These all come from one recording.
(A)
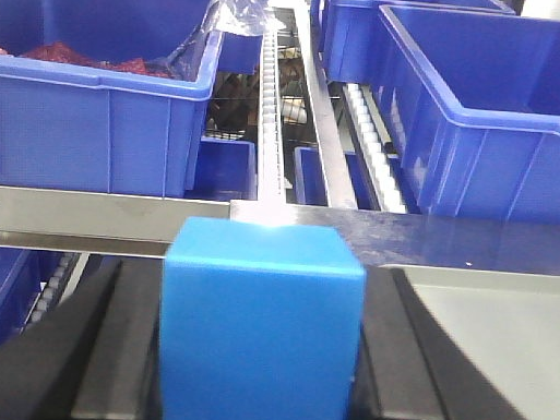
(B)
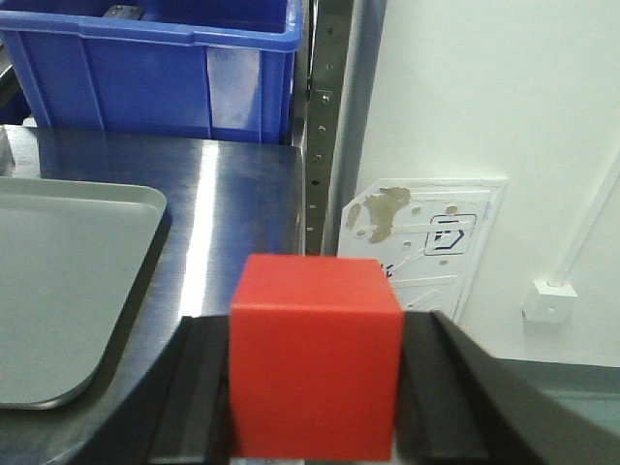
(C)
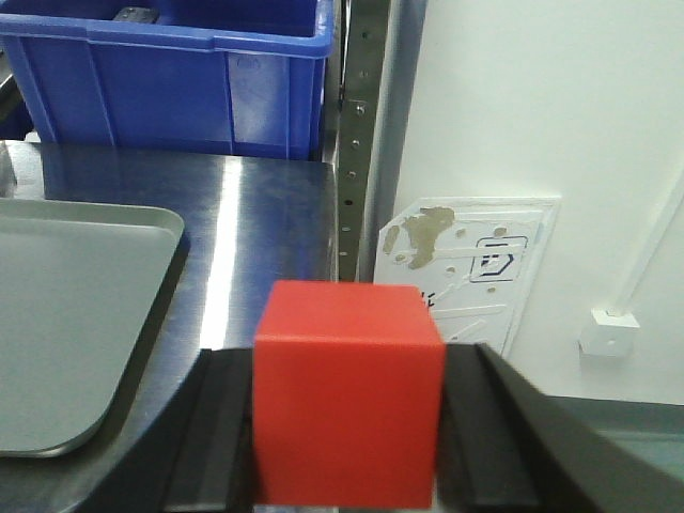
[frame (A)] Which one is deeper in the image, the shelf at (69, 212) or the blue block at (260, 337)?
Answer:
shelf
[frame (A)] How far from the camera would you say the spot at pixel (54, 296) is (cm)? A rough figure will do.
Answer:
116
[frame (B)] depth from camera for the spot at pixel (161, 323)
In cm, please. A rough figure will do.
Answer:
35
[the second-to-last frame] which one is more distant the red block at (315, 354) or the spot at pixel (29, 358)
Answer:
spot at pixel (29, 358)
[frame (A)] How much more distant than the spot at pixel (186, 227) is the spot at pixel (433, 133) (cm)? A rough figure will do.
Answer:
58
